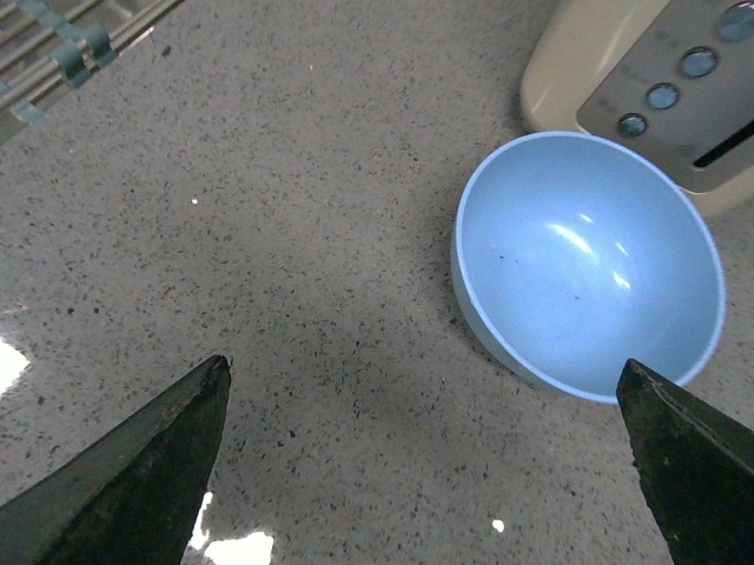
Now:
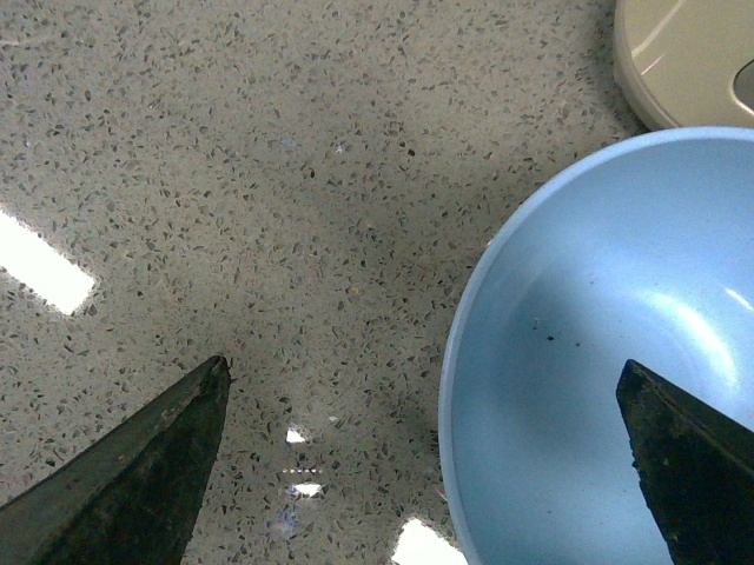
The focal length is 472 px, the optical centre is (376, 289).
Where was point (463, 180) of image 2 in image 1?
[445, 175]
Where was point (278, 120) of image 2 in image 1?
[338, 139]
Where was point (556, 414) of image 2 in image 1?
[508, 298]
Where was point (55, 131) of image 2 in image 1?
[206, 138]
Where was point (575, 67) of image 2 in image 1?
[502, 120]
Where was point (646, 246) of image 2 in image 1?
[547, 203]
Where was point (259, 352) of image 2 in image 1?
[335, 262]
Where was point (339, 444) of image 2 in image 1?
[385, 313]
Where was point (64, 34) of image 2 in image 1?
[209, 87]
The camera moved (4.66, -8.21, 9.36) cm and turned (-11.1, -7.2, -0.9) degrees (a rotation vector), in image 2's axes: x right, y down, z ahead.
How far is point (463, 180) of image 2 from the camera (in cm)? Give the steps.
Same point in image 1: (445, 175)
Lens distortion: small
Corrected for the turn = (445, 175) rotated by (11.1, 7.2, 0.9) degrees = (517, 69)
Parallax in y = 69 - 180 = -111 px
Pixels from centre = 69 - 289 = -220 px
Depth = (focal length * move down - pixels from centre * move ahead) / parallax = (472 * (-8.21) - (-220) * 9.36) / (-111) = (-3875.12 - (-2059.2)) / (-111) = -1815.92 / (-111) = 16.4 cm
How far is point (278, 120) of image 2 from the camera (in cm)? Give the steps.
Same point in image 1: (338, 139)
Lens distortion: small
Corrected for the turn = (338, 139) rotated by (11.1, 7.2, 0.9) degrees = (400, 30)
Parallax in x = 400 - 278 = 122 px
Pixels from centre = 400 - 376 = 24 px
Depth = (focal length * move right - pixels from centre * move ahead) / parallax = (472 * 4.66 - 24 * 9.36) / 122 = (2199.52 - 224.64) / 122 = 1974.88 / 122 = 16.2 cm
